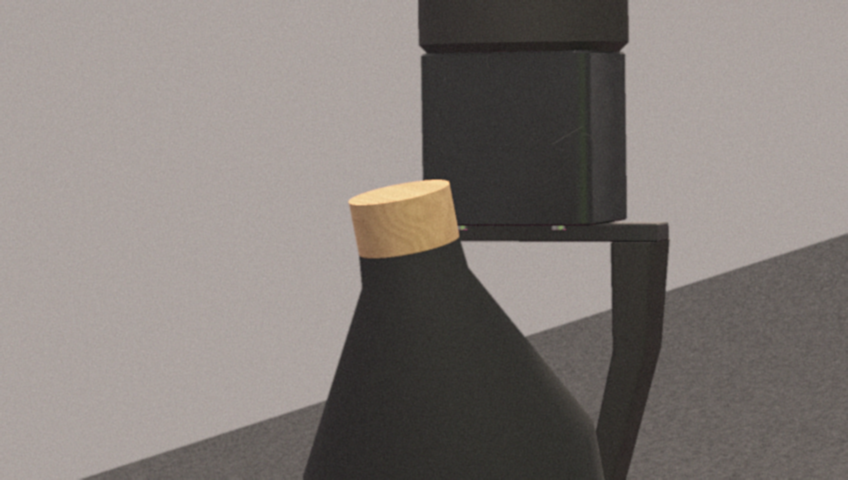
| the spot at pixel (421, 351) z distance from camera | 34 in |
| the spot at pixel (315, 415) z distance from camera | 223 in |
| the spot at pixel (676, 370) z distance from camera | 216 in |
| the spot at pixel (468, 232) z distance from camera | 40 in |
